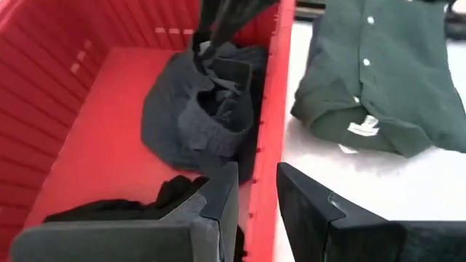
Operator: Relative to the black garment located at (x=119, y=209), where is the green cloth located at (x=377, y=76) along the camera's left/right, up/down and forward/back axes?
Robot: right by 16.1 inches; up by 8.2 inches; forward by 1.8 inches
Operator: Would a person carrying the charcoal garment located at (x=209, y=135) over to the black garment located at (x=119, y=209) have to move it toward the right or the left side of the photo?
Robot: left
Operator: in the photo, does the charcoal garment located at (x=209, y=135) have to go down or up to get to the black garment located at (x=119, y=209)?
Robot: down
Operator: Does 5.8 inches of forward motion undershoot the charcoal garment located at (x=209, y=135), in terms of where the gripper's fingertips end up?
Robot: yes
